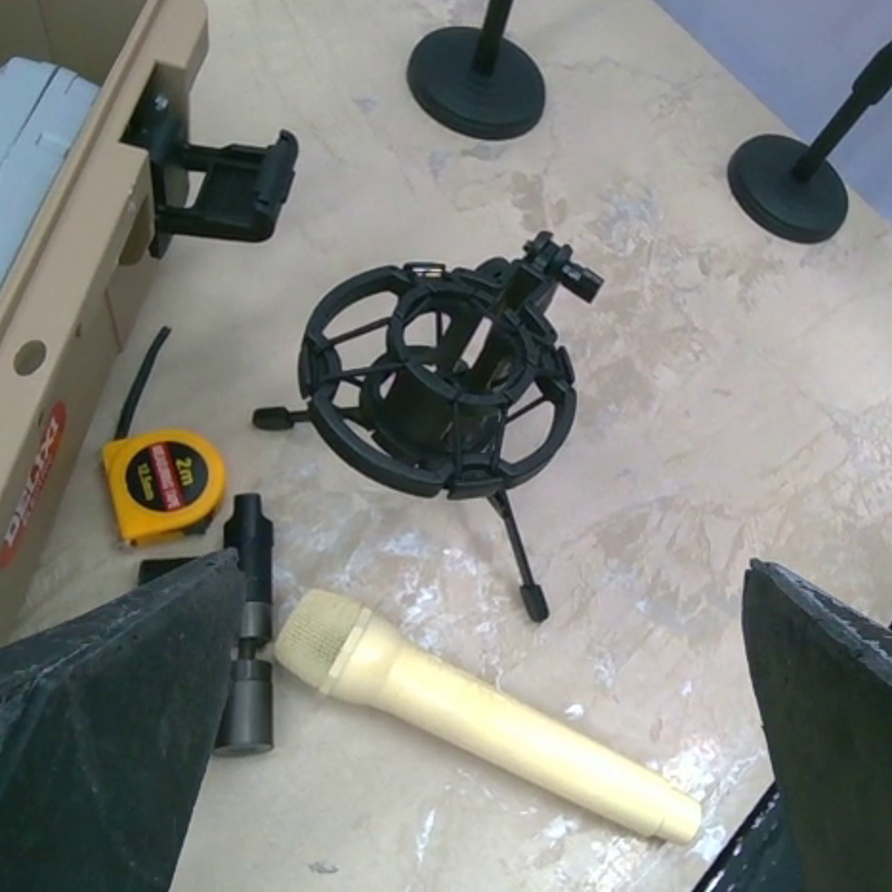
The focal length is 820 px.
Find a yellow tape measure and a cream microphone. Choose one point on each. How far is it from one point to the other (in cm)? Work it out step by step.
Yellow tape measure: pixel (163, 467), depth ≈ 42.5 cm
Cream microphone: pixel (342, 648), depth ≈ 38.6 cm
Difference in the image plane ≈ 13.3 cm
Depth difference = 42.5 - 38.6 = 3.9 cm
Distance = √(difference in the image plane² + depth difference²) = √(13.3² + 3.9²) = 13.9 cm
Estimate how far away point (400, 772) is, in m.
0.41
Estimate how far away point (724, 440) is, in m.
0.57
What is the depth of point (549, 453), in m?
0.28
